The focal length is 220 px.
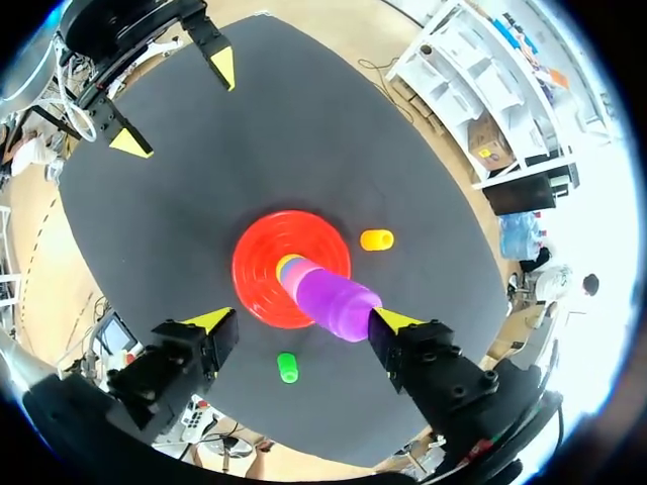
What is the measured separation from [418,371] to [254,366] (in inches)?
12.10

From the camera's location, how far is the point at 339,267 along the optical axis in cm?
30.2

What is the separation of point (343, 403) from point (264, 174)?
44.0cm

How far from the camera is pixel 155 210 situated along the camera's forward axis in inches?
10.58

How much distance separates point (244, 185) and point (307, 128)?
0.14m

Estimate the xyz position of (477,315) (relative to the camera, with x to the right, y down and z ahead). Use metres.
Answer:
(0.431, 0.207, 0.399)

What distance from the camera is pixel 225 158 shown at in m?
0.30

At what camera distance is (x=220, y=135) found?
295 millimetres

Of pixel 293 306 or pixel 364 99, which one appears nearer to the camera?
pixel 293 306

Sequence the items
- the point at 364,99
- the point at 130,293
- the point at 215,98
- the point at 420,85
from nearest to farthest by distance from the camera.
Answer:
the point at 130,293
the point at 215,98
the point at 364,99
the point at 420,85

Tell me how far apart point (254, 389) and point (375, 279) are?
11.18 inches

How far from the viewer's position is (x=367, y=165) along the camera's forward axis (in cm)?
34.4

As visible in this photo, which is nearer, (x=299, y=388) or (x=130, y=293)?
(x=130, y=293)

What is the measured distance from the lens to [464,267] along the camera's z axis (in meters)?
0.39

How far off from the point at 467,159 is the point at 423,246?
1.54 metres

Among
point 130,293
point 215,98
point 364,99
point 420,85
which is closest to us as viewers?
point 130,293

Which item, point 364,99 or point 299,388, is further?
point 364,99

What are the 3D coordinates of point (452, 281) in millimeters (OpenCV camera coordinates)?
(302, 97, 378)

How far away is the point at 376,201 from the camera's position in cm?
34.5

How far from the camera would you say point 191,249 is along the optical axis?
0.28 m

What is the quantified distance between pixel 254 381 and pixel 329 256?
0.25m

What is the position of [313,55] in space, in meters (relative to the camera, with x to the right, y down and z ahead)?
(0.006, -0.385, 0.333)

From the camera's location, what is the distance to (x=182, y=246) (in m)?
0.28
